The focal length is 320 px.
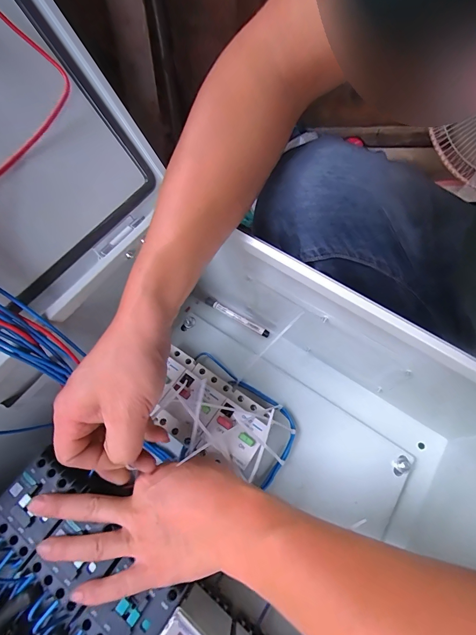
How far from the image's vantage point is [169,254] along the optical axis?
232 mm

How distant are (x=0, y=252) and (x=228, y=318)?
28.1 cm

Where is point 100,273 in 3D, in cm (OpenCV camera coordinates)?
(-12.0, -3.8, 28.0)

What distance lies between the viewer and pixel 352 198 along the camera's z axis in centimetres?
27.2

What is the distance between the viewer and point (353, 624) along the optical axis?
158 millimetres

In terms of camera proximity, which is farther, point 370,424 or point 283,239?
point 370,424

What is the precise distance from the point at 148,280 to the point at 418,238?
0.250m

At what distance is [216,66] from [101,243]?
0.561ft

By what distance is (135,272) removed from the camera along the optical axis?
0.776 ft

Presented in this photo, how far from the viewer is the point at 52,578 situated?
0.257 m

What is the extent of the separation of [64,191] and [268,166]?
193 millimetres

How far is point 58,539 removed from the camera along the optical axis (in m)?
0.255

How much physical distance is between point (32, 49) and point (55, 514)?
14.79 inches

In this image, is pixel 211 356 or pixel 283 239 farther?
pixel 211 356

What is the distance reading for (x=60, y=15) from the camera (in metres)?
0.296

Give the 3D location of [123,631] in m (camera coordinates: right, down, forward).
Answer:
(-0.086, 0.237, 0.241)

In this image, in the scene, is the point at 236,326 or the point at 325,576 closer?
the point at 325,576

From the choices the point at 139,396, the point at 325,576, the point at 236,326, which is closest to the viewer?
the point at 325,576

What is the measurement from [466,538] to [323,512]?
0.147 meters

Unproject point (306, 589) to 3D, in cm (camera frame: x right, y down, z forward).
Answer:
(3.8, 15.2, 17.9)

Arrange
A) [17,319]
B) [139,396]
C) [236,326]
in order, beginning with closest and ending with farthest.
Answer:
1. [139,396]
2. [17,319]
3. [236,326]

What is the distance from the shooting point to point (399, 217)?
286mm

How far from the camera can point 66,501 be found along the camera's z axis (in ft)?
0.876
